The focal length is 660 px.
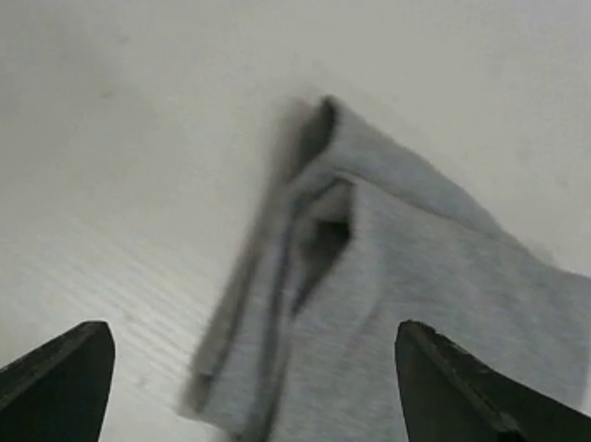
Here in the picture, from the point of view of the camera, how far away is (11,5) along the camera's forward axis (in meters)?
0.237

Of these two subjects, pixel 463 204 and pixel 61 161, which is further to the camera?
pixel 463 204

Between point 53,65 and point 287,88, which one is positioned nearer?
point 53,65

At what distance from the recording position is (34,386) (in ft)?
0.335

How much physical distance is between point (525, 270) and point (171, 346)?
19.6 cm

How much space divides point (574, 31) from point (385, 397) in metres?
0.297

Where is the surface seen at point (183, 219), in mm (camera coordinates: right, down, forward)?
(-45, 0, 267)

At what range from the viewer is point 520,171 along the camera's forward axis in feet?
1.320

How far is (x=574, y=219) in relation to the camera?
432 millimetres

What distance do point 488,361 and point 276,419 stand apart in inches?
4.87

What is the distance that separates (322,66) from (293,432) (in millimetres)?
169

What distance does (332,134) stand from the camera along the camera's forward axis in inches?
11.37

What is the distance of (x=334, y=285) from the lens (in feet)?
0.906

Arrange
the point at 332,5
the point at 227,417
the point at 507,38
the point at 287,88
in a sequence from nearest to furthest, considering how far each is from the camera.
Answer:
the point at 227,417 < the point at 287,88 < the point at 332,5 < the point at 507,38

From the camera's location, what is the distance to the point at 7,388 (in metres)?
0.100

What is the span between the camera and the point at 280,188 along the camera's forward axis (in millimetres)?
297

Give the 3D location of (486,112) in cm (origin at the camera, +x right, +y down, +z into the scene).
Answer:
(11.0, -6.2, 39.0)

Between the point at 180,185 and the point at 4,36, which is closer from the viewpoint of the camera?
the point at 4,36

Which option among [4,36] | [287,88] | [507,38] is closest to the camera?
[4,36]

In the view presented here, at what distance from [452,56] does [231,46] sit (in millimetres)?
145

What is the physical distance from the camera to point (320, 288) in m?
0.275

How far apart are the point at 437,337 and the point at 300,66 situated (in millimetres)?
208

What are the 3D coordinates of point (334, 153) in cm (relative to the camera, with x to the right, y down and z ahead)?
(1.6, -2.8, 28.1)
